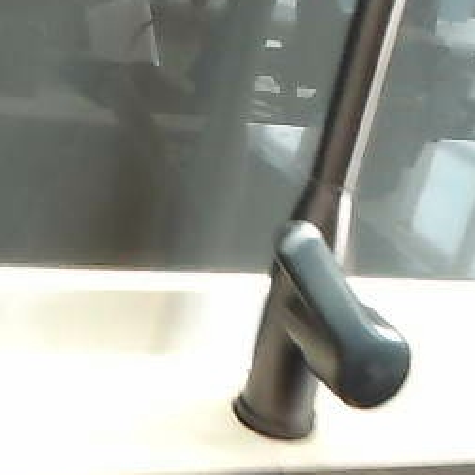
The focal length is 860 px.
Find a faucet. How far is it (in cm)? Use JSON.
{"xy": [318, 334], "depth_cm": 41.9}
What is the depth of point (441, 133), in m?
0.56
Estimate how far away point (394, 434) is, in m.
0.51
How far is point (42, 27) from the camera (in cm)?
45.6
